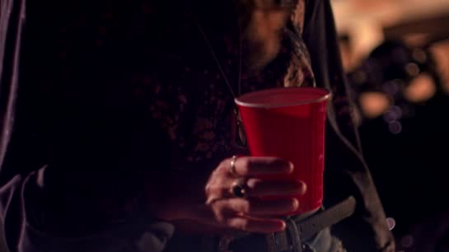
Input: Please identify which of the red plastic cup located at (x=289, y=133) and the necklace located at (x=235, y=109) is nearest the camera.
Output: I'd say the red plastic cup.
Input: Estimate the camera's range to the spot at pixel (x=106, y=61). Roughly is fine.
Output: I'd say 1091 mm.
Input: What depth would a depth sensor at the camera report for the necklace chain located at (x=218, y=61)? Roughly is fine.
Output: That's 1164 mm.
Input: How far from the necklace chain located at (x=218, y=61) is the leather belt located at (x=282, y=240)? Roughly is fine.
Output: Around 207 mm, point to point.
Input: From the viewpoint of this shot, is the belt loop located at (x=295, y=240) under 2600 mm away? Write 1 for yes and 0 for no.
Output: 1
